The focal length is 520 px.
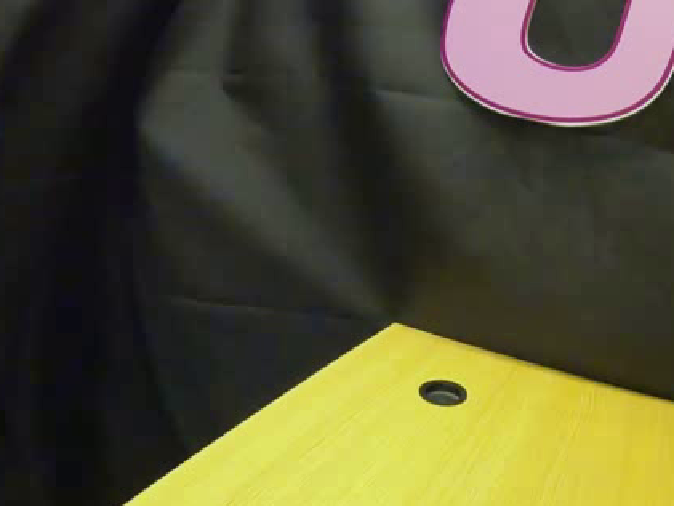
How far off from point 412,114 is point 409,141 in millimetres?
38

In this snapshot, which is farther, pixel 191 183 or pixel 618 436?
pixel 191 183

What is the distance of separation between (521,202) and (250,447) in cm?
41.8

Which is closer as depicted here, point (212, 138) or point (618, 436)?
point (618, 436)

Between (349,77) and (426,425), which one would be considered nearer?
(426,425)

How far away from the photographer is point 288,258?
703 mm

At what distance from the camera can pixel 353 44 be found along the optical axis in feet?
2.039

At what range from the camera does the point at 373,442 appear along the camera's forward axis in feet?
1.553

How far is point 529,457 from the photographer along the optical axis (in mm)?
444

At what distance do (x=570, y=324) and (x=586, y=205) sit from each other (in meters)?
0.170

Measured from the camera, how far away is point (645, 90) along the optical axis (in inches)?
18.01

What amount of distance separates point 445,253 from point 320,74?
31.7cm

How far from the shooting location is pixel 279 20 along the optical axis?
0.654 m

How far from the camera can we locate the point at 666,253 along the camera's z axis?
48.7cm

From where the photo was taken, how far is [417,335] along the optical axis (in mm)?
706

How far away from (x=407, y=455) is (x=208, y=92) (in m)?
0.616

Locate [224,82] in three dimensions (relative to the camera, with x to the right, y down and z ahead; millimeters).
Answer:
(-191, -274, 711)

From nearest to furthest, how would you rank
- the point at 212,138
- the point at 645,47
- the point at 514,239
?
the point at 645,47, the point at 514,239, the point at 212,138

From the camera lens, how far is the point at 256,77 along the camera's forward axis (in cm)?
68.7

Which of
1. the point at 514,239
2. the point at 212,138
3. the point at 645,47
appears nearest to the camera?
the point at 645,47

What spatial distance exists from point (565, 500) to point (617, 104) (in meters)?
0.471

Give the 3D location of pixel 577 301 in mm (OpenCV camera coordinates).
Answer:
(284, 64, 557)

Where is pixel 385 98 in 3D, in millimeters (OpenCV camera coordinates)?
(43, -215, 621)
